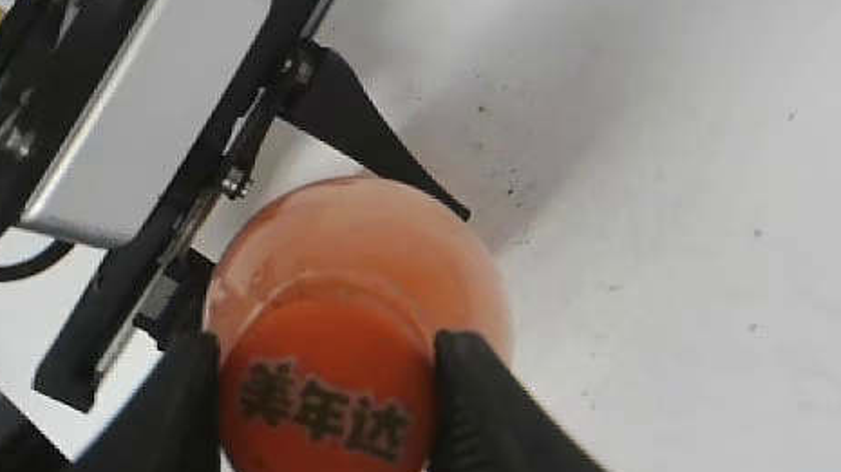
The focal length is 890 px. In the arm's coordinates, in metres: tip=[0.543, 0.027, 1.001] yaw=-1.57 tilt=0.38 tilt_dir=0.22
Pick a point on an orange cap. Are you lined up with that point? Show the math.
Orange cap: at (324, 424)
Where the gripper would land: (329, 404)
Offset right in the image: about -0.001 m
Offset up in the image: about -0.001 m
Image right, in the arm's axes = (cos(yaw), sin(yaw)) = (cos(-1.57), sin(-1.57)) = (0.001, -1.000)
Image up, in the arm's axes = (-sin(yaw), cos(yaw)) = (1.000, 0.001)
Move = offset right * image right + offset up * image up = -0.001 * (0.001, -1.000) + (-0.001) * (1.000, 0.001) = (-0.001, 0.001) m
Goal = tip + move = (0.543, 0.027) + (-0.001, 0.001) = (0.542, 0.028) m
Distance to move = sqrt((-0.001)^2 + 0.001^2) = 0.001 m
Lined up (within 0.02 m)? 0.001 < 0.02, so yes
